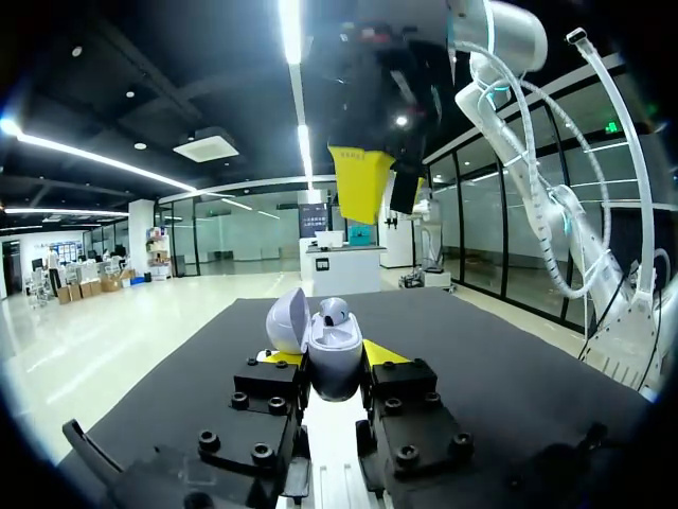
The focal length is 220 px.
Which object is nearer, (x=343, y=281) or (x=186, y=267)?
(x=343, y=281)

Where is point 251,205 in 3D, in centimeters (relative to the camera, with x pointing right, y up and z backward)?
(-205.0, 119.6, -466.2)

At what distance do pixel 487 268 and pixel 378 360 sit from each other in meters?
3.346

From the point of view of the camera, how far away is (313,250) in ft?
8.825

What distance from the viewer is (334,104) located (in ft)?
7.822

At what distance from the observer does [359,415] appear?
198mm

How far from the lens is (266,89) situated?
1880 millimetres

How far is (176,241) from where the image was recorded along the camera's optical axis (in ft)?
14.758

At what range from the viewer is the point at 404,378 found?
0.076 m

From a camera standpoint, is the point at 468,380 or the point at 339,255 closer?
the point at 468,380

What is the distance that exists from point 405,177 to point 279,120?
3196mm

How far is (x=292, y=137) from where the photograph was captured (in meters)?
3.121

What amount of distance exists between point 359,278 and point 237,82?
272.4 cm

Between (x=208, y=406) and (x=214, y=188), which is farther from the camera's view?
(x=214, y=188)

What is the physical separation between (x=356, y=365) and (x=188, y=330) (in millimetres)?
2458

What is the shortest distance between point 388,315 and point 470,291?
306.5 cm

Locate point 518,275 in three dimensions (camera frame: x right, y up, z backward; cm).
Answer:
(219.7, -21.2, -214.0)

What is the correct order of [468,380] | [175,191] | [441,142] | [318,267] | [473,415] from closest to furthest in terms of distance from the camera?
1. [473,415]
2. [468,380]
3. [318,267]
4. [441,142]
5. [175,191]

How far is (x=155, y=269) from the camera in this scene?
3934mm

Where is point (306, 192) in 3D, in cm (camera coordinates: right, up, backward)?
(-78.1, 143.8, -470.9)

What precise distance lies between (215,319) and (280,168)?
4.376 metres

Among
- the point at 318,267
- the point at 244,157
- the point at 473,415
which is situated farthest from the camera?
the point at 244,157

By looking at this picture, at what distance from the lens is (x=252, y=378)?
0.071 metres
